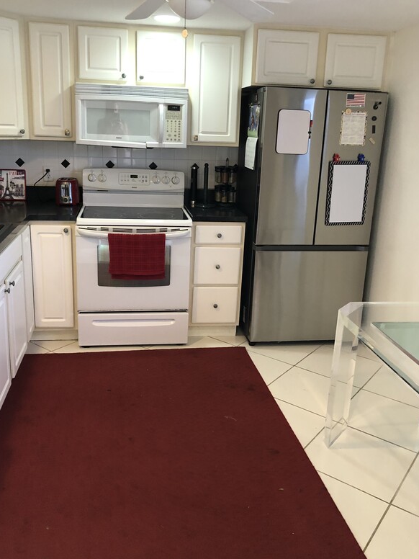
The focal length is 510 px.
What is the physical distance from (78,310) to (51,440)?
1.08 m

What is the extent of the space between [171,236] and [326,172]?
109cm

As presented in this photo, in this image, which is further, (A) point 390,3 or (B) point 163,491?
(A) point 390,3

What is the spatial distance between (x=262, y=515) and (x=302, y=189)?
6.63 feet

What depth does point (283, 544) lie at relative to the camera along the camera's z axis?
1.96m

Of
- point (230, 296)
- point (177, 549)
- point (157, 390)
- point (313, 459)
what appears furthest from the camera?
point (230, 296)

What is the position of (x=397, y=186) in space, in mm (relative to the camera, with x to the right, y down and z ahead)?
(1214, -604, 3305)

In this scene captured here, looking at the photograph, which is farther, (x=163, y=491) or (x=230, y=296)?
(x=230, y=296)

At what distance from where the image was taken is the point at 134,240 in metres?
3.24

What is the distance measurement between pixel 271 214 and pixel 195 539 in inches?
80.6

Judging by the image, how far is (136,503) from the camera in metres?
2.13

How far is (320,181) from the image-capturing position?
3.34m

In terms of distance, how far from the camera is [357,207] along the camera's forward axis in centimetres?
344

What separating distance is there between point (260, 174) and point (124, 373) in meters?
1.52

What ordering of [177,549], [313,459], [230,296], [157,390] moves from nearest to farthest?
1. [177,549]
2. [313,459]
3. [157,390]
4. [230,296]

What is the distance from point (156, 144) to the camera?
3.43 meters

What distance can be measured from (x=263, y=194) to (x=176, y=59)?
1.10 meters

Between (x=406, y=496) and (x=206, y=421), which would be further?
(x=206, y=421)

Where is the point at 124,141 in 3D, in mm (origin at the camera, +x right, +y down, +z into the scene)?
(-574, -927, 3415)

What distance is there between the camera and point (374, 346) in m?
2.06

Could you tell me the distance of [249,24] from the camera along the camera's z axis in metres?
3.23

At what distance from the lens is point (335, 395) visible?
8.30 feet

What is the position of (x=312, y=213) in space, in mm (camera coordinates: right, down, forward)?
(687, -439, 3400)
